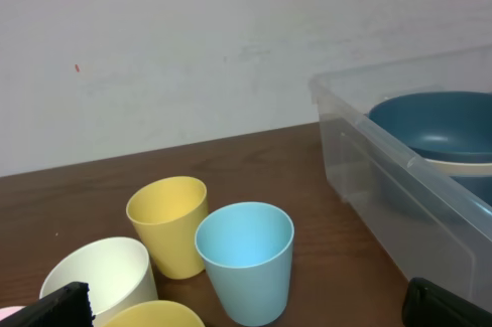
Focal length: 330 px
<question>How far must the arm move sideways so the gripper is aligned with the blue cup near x=245, y=256, in centimeters?</question>
<answer>0.6 centimeters to the right</answer>
<question>How far forward is the blue cup near x=245, y=256, measured from the fingertips along where the gripper points?
A: 17.0 centimeters B: 8.2 centimeters</question>
<answer>A: 17.0 centimeters</answer>
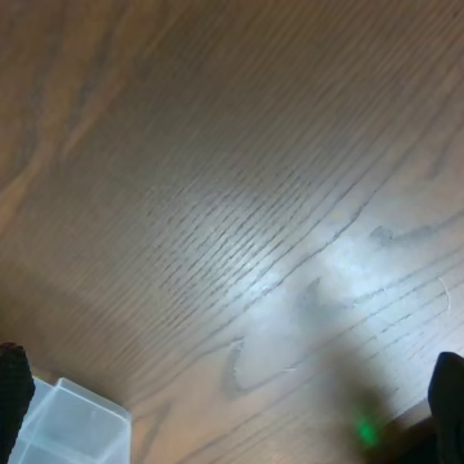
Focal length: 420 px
<question>How far must the arm move sideways so the gripper is aligned with the green light near x=367, y=432?
A: 12.4 centimeters to the left B: 12.4 centimeters to the right</question>
<answer>B: 12.4 centimeters to the right</answer>
<question>How far forward is the green light near x=367, y=432, measured from the fingertips along where the gripper points?
A: 13.3 centimeters B: 26.2 centimeters C: 18.7 centimeters D: 36.7 centimeters</question>
<answer>C: 18.7 centimeters</answer>
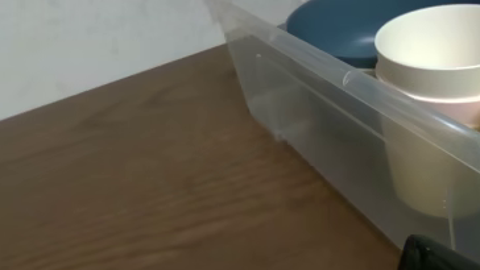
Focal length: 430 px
<question>How far must the arm move sideways so the gripper is aligned with the blue bowl near x=380, y=9?
A: 19.2 centimeters to the right B: 19.2 centimeters to the left</question>
<answer>A: 19.2 centimeters to the right</answer>
<question>How far forward is the white cup near x=452, y=42, measured from the fingertips along where the gripper points?
A: 17.5 centimeters B: 26.8 centimeters C: 7.5 centimeters D: 11.4 centimeters</question>
<answer>A: 17.5 centimeters</answer>
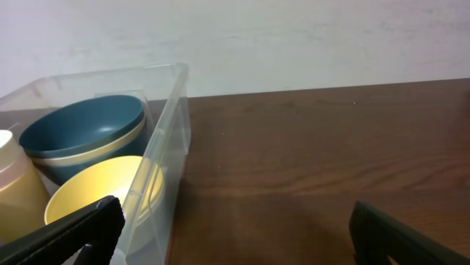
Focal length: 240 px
<question>How far must the arm move sideways so the gripper is aligned with the blue bowl near x=84, y=132?
A: 25.1 centimeters to the left B: 25.1 centimeters to the right</question>
<answer>A: 25.1 centimeters to the left</answer>
<question>How far forward is the blue bowl near x=84, y=132, measured from the fingertips along where the gripper points?
A: 15.8 centimeters B: 8.7 centimeters C: 28.6 centimeters</question>
<answer>C: 28.6 centimeters</answer>
